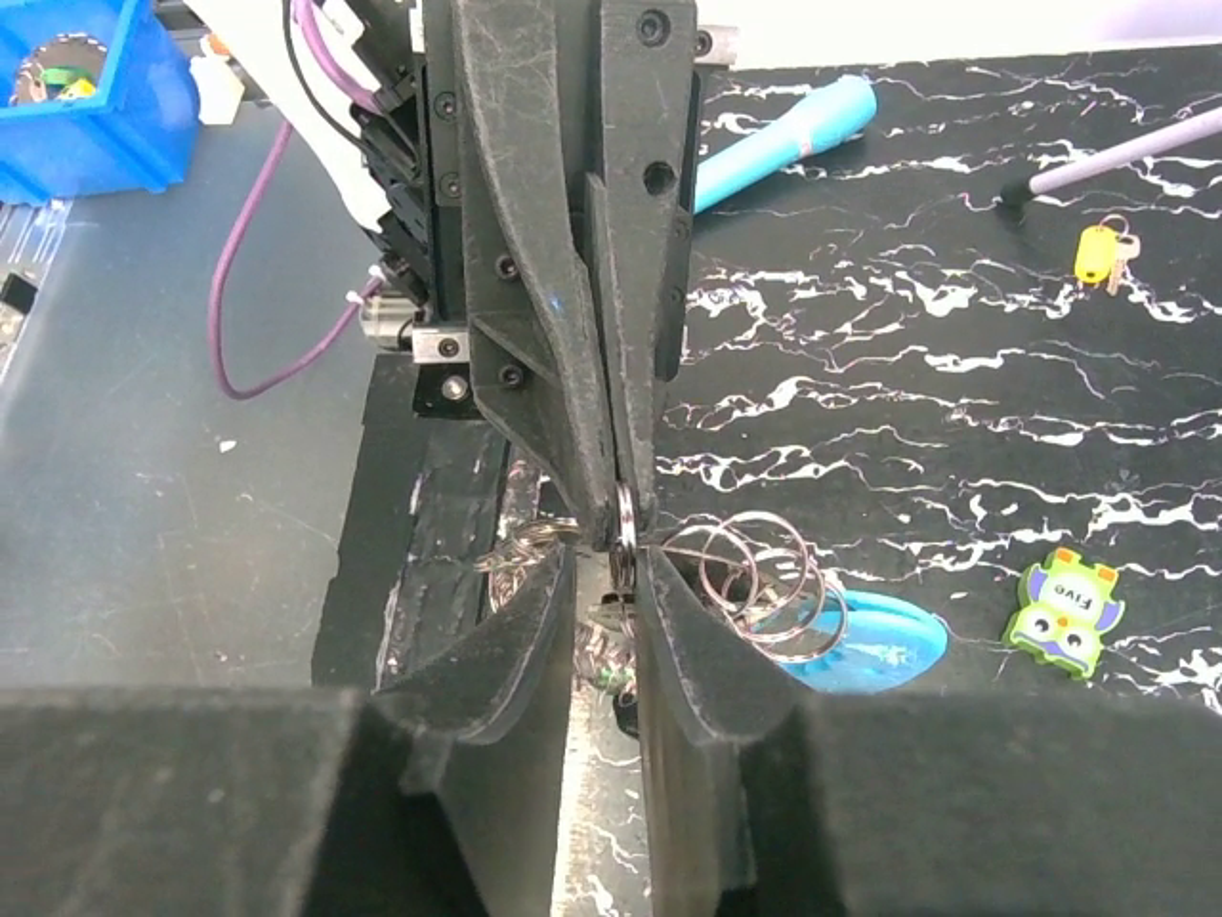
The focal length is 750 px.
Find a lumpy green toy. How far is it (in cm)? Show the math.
Position in the image: (1066, 612)
Endpoints: (1043, 661), (1086, 563)
Size in the image = sqrt((1086 - 1043)^2 + (661 - 563)^2) = 107 px
Real size: about 6.7 cm
Depth = focal length * real size / size in the image = 750 * 6.7 / 107 = 47.0 cm
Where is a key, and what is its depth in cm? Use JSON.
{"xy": [1127, 247], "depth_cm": 54.3}
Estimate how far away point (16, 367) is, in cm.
69.3
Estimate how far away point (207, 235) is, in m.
0.708
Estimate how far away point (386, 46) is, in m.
0.238
